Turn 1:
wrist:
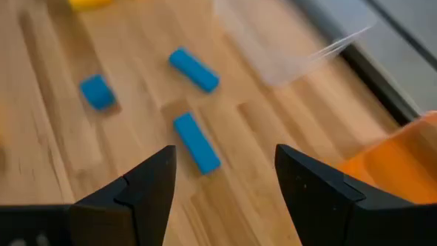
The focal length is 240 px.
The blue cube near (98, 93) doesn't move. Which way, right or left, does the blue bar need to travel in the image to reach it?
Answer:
Left
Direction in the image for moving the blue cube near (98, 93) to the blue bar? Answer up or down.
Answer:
Down
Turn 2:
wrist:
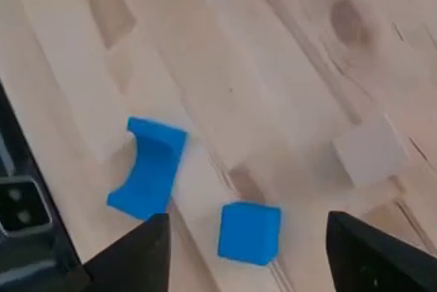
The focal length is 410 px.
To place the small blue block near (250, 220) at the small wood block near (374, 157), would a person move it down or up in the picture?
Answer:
Up
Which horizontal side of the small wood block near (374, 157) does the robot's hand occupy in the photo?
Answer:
Left
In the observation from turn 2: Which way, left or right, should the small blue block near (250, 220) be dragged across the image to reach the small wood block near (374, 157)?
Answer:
Right
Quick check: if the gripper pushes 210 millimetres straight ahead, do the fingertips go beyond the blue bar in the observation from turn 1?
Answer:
Yes
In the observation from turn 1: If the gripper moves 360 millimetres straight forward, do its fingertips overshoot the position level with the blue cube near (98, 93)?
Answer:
Yes
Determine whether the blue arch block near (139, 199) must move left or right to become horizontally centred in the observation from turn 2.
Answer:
Right
